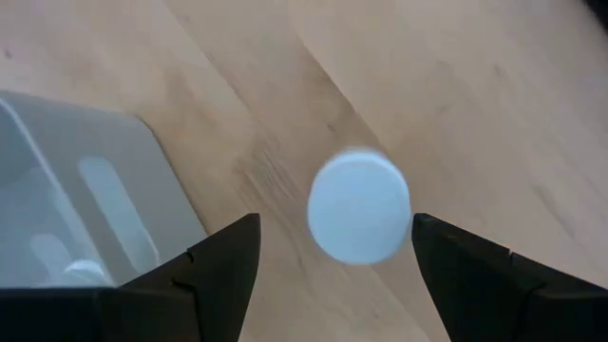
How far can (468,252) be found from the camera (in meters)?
0.074

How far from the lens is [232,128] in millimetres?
180

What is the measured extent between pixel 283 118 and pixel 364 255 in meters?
0.092

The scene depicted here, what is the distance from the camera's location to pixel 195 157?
0.187 meters

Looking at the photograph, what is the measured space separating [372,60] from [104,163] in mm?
139

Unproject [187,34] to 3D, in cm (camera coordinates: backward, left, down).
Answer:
(-17.6, 6.8, -8.0)

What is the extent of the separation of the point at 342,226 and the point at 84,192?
0.331 feet

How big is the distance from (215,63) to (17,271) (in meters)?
0.216

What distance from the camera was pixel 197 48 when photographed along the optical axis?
0.176 m

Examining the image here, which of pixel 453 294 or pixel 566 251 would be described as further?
pixel 566 251

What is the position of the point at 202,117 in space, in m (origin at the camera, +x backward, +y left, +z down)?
(-0.182, 0.061, -0.033)

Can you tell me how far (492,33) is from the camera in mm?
150

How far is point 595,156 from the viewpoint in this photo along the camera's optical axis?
0.495 feet

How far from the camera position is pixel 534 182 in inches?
6.19

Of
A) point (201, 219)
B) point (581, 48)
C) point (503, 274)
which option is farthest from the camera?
point (201, 219)

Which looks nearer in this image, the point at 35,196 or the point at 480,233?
the point at 480,233

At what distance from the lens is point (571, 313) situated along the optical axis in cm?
4.9

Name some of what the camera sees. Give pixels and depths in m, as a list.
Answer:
- small white round-capped pill bottle [359,205]: 0.114 m
